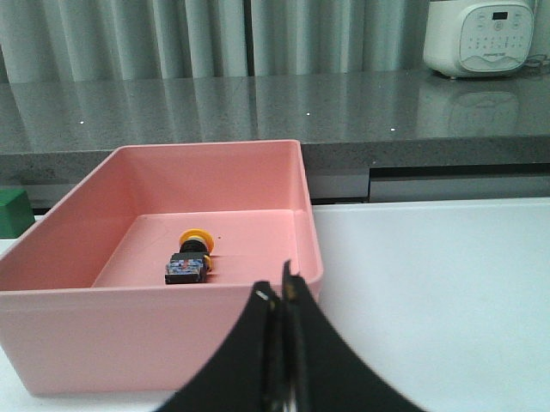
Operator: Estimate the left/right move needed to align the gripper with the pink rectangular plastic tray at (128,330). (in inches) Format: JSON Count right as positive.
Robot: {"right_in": -4.0}
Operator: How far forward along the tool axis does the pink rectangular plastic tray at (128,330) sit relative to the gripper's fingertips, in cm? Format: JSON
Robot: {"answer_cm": 14.2}
